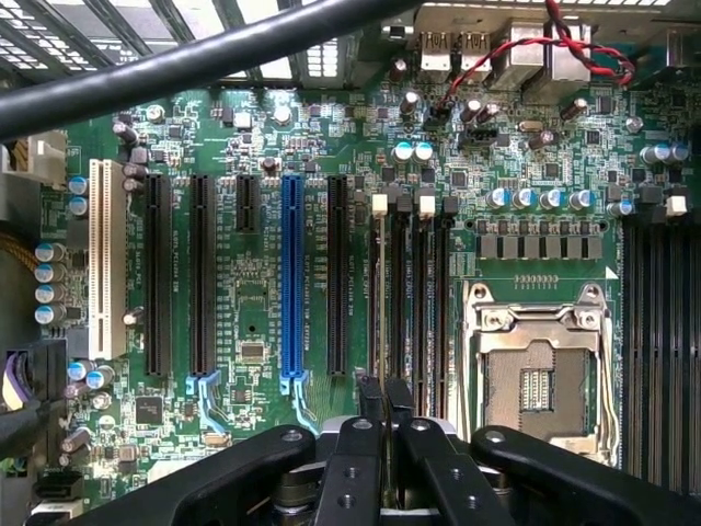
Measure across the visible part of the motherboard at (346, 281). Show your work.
Real size ≈ 27.3 cm
Opposite edges: (41, 305), (622, 260)
Size in the image = sqrt((622 - 41)^2 + (305 - 260)^2) = 583 px
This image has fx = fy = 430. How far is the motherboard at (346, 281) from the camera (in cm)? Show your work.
Distance from the camera = focal length * real size / size in the image = 430 * 27.3 / 583 = 20.1 cm
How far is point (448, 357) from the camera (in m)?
0.204
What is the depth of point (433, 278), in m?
0.203
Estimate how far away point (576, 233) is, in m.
0.208
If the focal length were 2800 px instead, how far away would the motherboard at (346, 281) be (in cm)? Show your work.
Distance from the camera = focal length * real size / size in the image = 2800 * 27.3 / 583 = 131.1 cm
